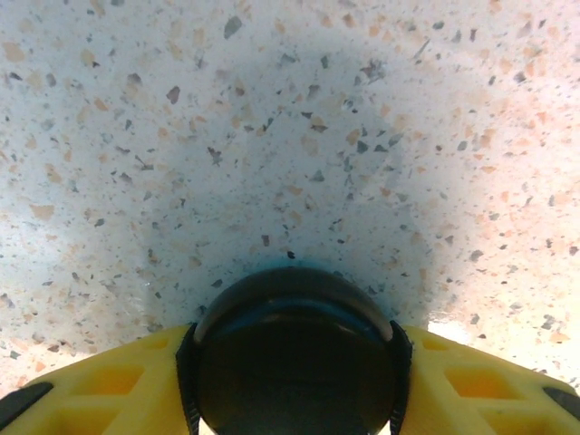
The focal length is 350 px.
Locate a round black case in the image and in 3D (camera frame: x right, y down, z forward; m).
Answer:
(294, 349), at (0.001, 0.028, 0.075)

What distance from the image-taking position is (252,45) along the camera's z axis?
0.241ft

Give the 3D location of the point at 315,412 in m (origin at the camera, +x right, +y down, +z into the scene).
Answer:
(0.006, 0.044, 0.079)

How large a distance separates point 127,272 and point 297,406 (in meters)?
0.052

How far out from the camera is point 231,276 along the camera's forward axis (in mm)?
89

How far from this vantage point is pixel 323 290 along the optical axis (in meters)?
0.076

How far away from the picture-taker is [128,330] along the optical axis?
0.094m

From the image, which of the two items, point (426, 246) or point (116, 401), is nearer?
point (116, 401)

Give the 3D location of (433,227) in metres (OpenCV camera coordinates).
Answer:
(0.035, 0.003, 0.085)

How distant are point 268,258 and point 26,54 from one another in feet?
0.226

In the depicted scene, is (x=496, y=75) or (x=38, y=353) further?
(x=38, y=353)

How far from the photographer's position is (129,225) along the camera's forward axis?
0.085 metres

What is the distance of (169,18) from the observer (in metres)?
0.072

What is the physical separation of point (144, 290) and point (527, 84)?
0.102 metres

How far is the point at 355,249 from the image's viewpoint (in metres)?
0.087

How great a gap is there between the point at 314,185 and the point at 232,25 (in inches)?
1.50

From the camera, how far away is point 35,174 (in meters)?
0.082
